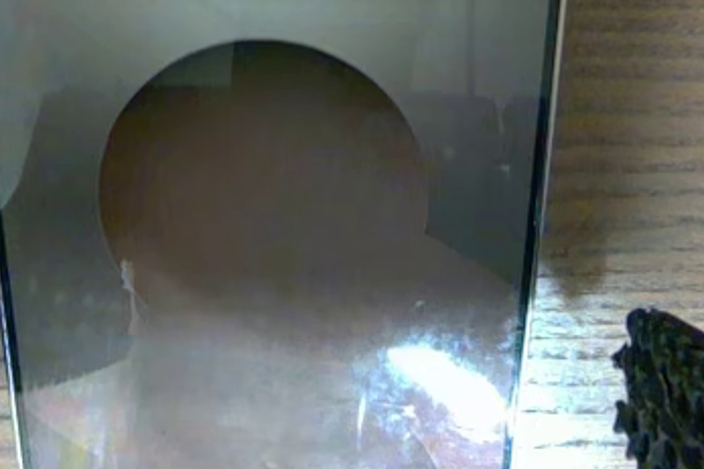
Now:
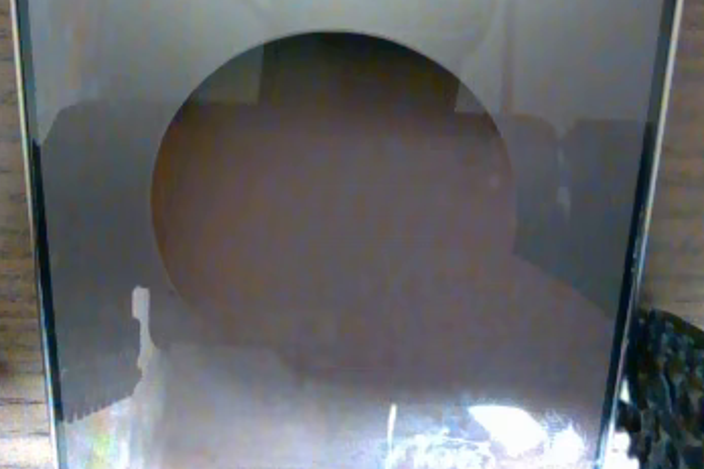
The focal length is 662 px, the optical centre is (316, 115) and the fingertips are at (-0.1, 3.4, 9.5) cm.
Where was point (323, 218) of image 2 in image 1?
[258, 205]
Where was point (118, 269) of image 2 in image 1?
[74, 257]
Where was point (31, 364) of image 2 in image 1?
out of view
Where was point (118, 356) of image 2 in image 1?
[74, 341]
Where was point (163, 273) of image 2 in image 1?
[111, 263]
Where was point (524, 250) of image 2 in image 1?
[435, 231]
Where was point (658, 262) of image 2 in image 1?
[560, 241]
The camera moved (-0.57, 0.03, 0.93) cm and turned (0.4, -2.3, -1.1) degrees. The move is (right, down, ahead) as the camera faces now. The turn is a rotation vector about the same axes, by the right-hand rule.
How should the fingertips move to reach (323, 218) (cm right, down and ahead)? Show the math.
Match in image 1: (258, 205)
Lens distortion: small
With the camera's turn undone = (258, 205) rotated by (-0.4, 2.3, 1.1) degrees = (283, 209)
Disparity in x = 283 - 323 = -40 px
Pixels from centre = 283 - 316 = -33 px
Depth = (focal length × move right - pixels from centre × move ahead) / disparity = (662 × (-0.57) - (-33) × 0.93) / (-40) = (-377.34 - (-30.69)) / (-40) = -346.65 / (-40) = 8.7 cm
Right of the camera = (x - centre x) × depth / focal length = (323 - 316) × 8.7 / 662 = 0.1 cm
Down from the camera = (y - centre y) × depth / focal length = (218 - 115) × 8.7 / 662 = 1.4 cm
From the fingertips = (right, down, depth) - fingertips = (0.1, 1.4, 8.7) - (-0.1, 3.4, 9.5) = (0.2, -2.0, -0.8) cm
Between the fingers? no
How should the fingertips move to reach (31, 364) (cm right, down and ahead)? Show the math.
Match in image 1: out of view, so can't triangulate
Depth ≈ 9.9 cm
Right of the camera = (x - centre x) × depth / focal length = (31 - 316) × 9.9 / 662 = -4.3 cm
Down from the camera = (y - centre y) × depth / focal length = (364 - 115) × 9.9 / 662 = 3.7 cm
From the fingertips = (right, down, depth) - fingertips = (-4.3, 3.7, 9.9) - (-0.1, 3.4, 9.5) = (-4.2, 0.3, 0.4) cm
Between the fingers? maybe
